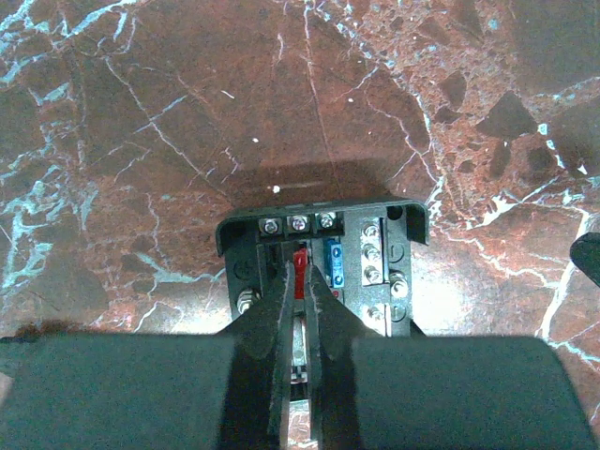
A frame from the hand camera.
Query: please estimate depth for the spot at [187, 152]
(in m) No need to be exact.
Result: around 0.17 m
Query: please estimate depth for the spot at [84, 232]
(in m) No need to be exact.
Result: around 0.17 m
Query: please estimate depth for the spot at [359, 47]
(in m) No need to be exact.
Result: around 0.17 m
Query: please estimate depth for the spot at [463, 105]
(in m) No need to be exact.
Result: around 0.18 m
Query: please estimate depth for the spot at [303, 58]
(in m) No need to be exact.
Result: around 0.17 m
